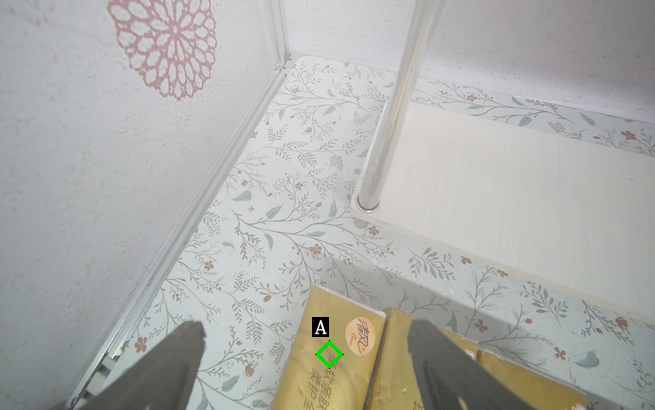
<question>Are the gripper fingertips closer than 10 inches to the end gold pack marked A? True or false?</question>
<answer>True.</answer>
